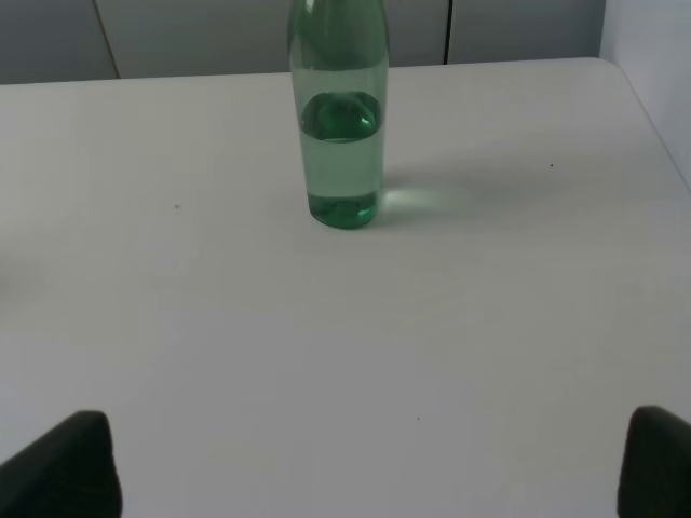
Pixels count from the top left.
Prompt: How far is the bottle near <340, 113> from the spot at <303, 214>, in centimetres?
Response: 12 centimetres

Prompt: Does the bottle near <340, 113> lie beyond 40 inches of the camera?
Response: nope

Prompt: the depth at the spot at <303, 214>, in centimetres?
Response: 54 centimetres

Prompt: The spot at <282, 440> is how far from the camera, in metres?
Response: 0.40 metres

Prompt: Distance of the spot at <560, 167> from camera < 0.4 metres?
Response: nope

